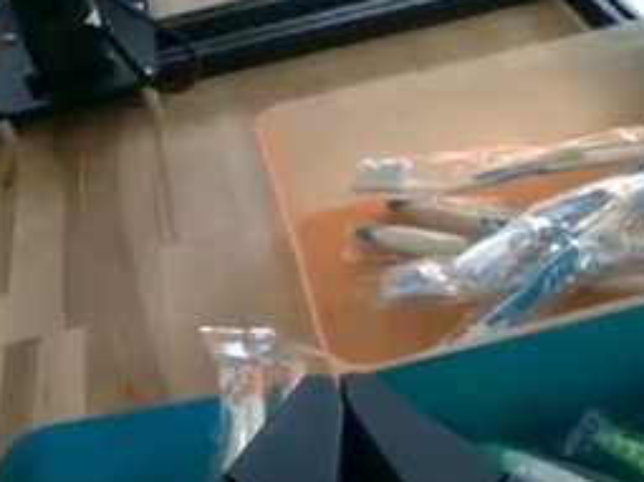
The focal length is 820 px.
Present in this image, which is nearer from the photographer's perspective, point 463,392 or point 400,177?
point 463,392

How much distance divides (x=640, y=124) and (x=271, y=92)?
0.790 feet

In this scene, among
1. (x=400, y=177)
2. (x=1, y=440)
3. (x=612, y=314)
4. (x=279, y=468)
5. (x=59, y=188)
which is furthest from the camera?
(x=59, y=188)

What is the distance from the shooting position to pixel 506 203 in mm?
435

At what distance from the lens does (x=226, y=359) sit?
0.920ft

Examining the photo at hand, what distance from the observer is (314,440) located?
0.267 ft

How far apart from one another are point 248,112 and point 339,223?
5.62 inches

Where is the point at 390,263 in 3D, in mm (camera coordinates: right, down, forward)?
(34, 12, 425)

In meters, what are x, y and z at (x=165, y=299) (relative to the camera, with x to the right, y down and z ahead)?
(-0.085, 0.031, 0.436)

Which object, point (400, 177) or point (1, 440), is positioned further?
point (400, 177)

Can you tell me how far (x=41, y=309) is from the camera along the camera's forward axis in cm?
44.0

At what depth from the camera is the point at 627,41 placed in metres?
0.459

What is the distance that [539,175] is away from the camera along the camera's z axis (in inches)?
17.35

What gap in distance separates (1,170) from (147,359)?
0.717ft

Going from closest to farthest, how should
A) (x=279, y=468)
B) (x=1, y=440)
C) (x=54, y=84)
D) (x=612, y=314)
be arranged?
(x=279, y=468), (x=612, y=314), (x=1, y=440), (x=54, y=84)

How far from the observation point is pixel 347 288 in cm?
41.6

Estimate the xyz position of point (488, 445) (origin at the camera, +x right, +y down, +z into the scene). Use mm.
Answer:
(64, 80, 321)

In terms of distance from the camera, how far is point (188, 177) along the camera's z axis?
0.511 metres

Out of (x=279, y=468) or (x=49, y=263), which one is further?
(x=49, y=263)

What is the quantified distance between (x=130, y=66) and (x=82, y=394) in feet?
0.888

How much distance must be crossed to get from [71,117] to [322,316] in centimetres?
28.0

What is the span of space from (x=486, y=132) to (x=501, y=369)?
0.637ft

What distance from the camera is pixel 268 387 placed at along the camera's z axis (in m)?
0.288
